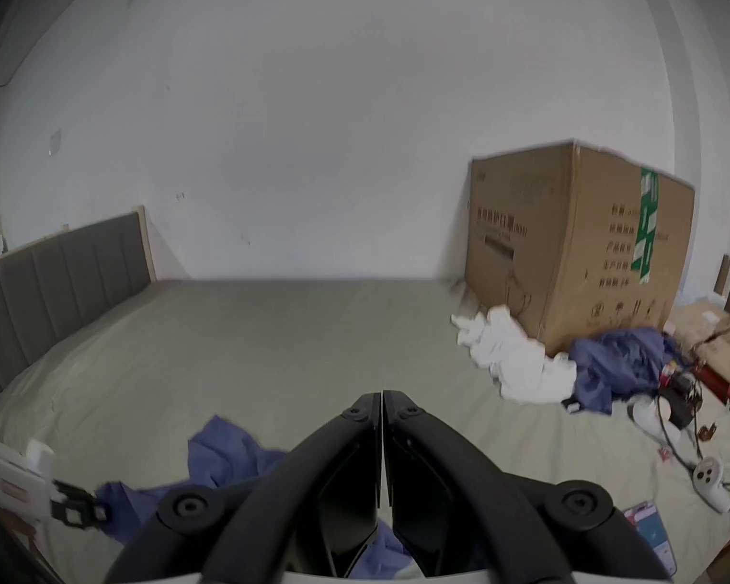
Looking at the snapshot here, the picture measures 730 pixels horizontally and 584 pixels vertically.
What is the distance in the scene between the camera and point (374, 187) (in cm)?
98.0

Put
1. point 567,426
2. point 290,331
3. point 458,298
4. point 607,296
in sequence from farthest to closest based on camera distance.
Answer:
point 458,298 → point 290,331 → point 607,296 → point 567,426

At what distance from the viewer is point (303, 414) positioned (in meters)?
0.445

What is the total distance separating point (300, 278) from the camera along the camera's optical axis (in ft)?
3.676

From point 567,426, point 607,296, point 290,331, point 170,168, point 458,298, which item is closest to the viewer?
point 567,426

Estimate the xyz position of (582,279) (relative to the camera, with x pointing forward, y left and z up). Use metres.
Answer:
(0.444, -0.447, 0.021)

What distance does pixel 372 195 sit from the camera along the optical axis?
3.256 ft

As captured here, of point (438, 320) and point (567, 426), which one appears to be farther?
point (438, 320)

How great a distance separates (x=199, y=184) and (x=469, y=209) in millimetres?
1155

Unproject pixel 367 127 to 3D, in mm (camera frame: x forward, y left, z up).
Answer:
(892, 1, 611)

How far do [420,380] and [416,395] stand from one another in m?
0.048

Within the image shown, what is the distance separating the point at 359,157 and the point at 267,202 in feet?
1.345

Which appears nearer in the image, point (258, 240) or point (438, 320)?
point (438, 320)

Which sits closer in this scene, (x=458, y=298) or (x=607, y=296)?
(x=607, y=296)

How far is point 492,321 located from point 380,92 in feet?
2.908

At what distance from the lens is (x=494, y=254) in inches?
30.53

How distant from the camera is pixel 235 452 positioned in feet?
1.165

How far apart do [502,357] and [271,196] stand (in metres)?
0.977

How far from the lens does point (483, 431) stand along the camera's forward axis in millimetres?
386

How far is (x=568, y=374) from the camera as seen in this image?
1.369ft

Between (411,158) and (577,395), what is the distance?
920mm

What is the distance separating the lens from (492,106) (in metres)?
0.817

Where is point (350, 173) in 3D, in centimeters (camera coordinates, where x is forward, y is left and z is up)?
(96.4, 6.0, 44.6)
